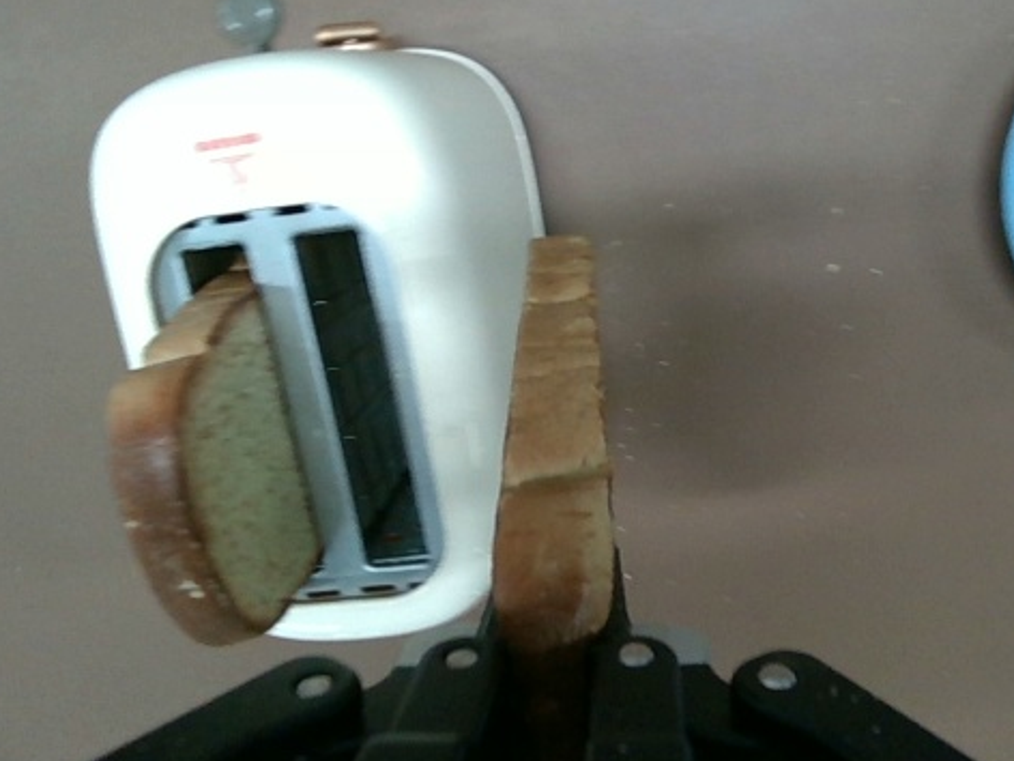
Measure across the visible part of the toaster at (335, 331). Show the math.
Real size ≈ 21.5 cm
Endpoints: (292, 53), (382, 635)
Size in the image = sqrt((382 - 292)^2 + (635 - 53)^2) = 589 px
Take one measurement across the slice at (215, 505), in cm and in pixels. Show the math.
Real size ≈ 10.1 cm
Endpoints: (170, 324), (248, 636)
Size in the image = sqrt((248 - 170)^2 + (636 - 324)^2) = 322 px
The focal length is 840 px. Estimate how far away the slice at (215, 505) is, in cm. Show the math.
Depth = focal length * real size / size in the image = 840 * 10.1 / 322 = 26.3 cm
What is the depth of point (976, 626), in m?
0.480
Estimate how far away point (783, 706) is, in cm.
10.4
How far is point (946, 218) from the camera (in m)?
0.427
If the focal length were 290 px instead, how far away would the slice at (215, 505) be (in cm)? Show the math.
Depth = focal length * real size / size in the image = 290 * 10.1 / 322 = 9.1 cm
